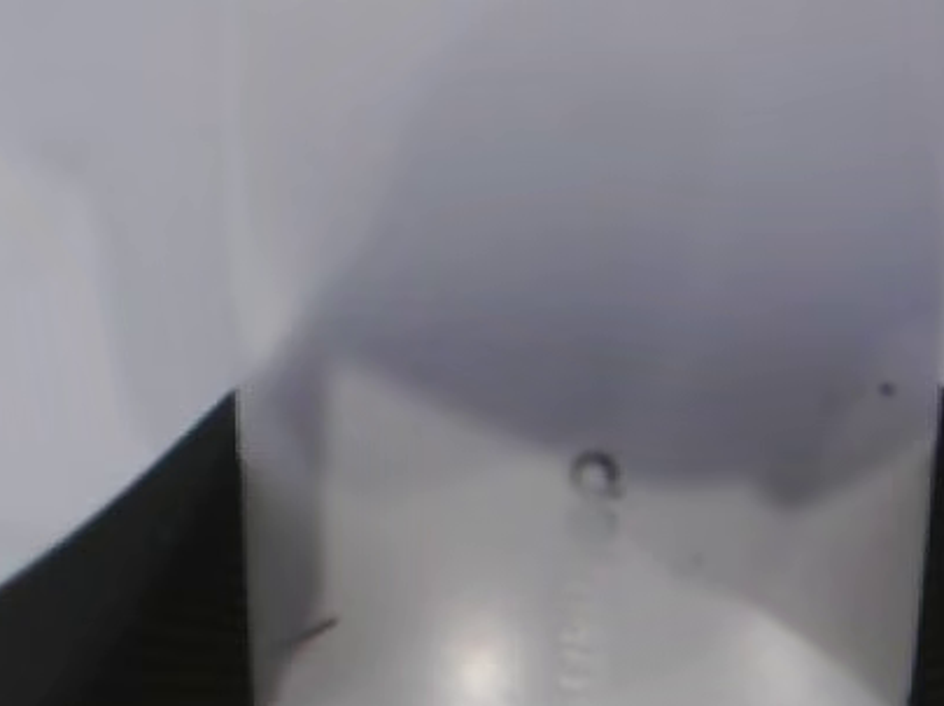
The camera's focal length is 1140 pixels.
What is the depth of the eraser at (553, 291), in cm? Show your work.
Actual size ≈ 5.5 cm
Endpoints: (299, 291), (942, 291)
Size in the image = 942 - 299 = 643 px
Distance from the camera = focal length × actual size / size in the image = 1140 × 5.5 / 643 = 9.8 cm
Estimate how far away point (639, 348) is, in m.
0.098
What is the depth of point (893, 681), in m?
0.108
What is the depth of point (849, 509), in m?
0.103
